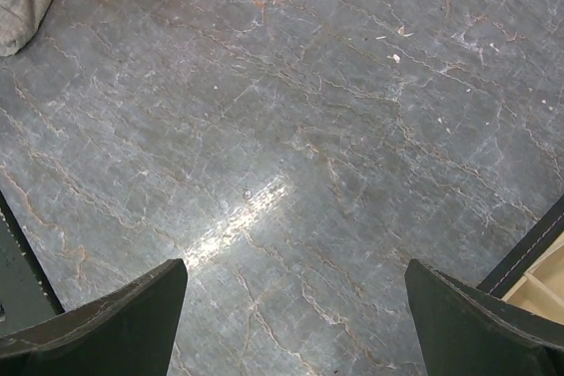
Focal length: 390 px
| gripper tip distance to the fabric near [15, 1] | 16.2 inches |
